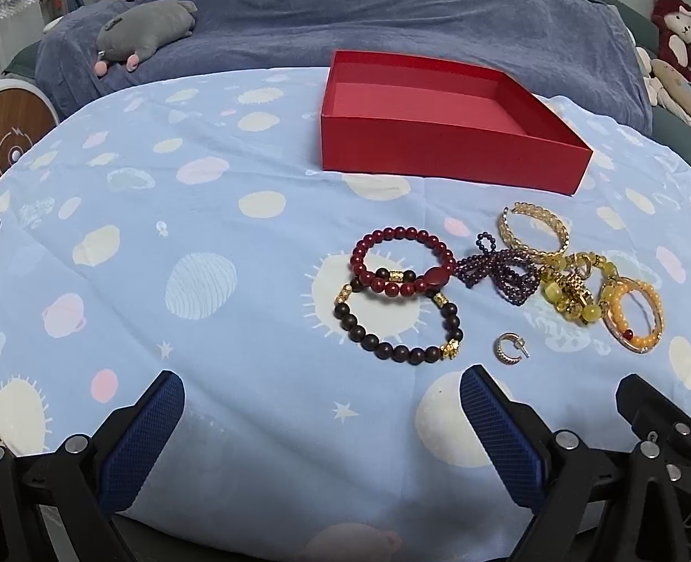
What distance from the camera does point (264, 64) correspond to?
0.793 metres

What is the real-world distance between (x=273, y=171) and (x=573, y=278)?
0.778 feet

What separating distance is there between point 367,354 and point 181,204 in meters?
0.180

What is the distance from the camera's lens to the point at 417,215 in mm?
231

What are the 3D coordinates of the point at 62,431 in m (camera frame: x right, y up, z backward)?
(-0.144, -0.081, -0.119)

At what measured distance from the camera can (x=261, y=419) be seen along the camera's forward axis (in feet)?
0.461

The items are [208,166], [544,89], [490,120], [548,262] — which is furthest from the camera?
[544,89]

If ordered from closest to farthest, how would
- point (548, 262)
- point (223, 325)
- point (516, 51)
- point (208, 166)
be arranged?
point (223, 325)
point (548, 262)
point (208, 166)
point (516, 51)

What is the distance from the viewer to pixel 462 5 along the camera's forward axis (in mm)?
918

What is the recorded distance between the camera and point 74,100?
0.756 m

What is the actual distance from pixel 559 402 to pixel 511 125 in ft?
1.130

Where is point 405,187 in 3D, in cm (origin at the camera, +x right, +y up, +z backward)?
(4.7, 7.1, -25.3)

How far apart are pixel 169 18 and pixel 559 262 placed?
134.6 cm

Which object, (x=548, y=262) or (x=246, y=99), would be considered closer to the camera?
(x=548, y=262)

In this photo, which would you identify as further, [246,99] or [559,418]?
[246,99]

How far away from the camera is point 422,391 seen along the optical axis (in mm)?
151

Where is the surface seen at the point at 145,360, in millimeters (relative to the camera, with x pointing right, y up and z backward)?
(-104, -43, -154)

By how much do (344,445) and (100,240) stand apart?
0.728 feet

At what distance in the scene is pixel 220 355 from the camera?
6.28 inches

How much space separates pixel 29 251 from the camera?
19.9cm

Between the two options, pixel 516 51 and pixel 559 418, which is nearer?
pixel 559 418

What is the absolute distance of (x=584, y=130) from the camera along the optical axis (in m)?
0.391

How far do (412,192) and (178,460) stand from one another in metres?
0.227
